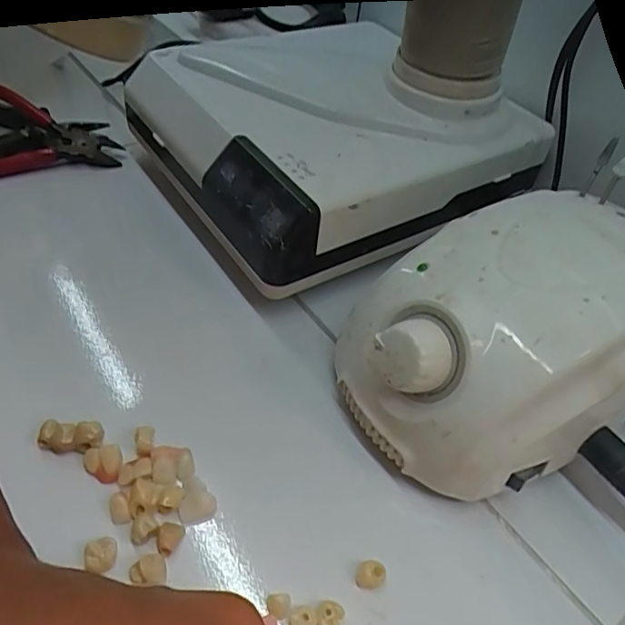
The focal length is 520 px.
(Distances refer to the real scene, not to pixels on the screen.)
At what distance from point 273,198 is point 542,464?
169 mm

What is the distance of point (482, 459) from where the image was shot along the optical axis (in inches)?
7.76

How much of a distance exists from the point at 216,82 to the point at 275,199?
0.249 feet

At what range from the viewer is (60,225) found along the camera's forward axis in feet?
1.274

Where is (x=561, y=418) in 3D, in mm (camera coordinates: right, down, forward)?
(93, 40, 195)

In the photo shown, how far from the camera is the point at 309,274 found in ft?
0.882

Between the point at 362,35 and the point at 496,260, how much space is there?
270mm

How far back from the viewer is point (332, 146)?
0.898ft

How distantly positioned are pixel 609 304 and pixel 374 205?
0.382 ft

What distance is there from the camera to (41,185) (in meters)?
0.346

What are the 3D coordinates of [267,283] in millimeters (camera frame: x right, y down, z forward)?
(-23, -14, 260)

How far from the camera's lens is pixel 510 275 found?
20.6cm

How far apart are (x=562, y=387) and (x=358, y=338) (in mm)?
84

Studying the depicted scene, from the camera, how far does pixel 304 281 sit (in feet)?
0.889

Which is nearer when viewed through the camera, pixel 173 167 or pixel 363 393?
pixel 363 393

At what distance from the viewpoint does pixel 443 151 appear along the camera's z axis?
0.289m

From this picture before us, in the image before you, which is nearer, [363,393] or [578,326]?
[578,326]

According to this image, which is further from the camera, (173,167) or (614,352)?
(173,167)

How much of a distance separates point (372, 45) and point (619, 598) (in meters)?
0.398

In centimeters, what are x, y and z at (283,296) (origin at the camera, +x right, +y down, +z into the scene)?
(-1.5, -0.8, 27.3)

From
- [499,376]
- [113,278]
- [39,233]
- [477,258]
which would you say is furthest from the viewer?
[113,278]

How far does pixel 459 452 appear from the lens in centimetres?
19.9

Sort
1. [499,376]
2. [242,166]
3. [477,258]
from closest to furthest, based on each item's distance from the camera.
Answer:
[499,376]
[477,258]
[242,166]
